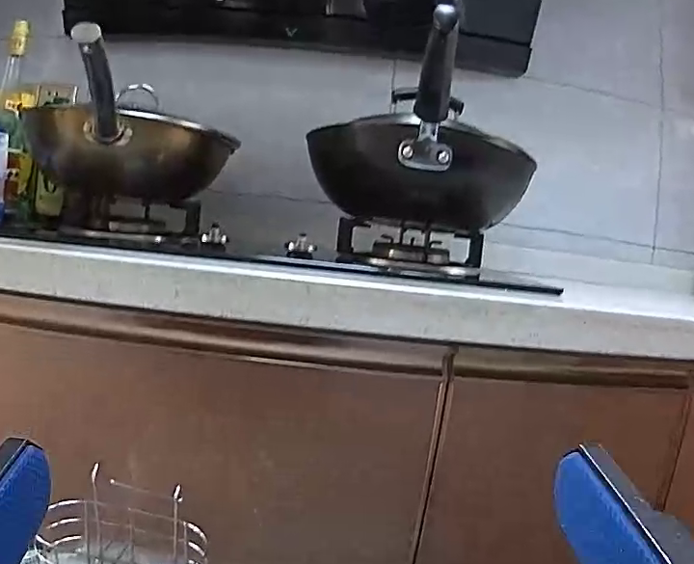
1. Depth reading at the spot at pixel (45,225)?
97.3 centimetres
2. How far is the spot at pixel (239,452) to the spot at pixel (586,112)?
98.1 centimetres
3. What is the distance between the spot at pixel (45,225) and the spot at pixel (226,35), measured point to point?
49.0 centimetres
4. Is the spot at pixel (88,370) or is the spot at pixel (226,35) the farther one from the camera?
the spot at pixel (226,35)
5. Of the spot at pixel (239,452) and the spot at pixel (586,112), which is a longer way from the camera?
the spot at pixel (586,112)
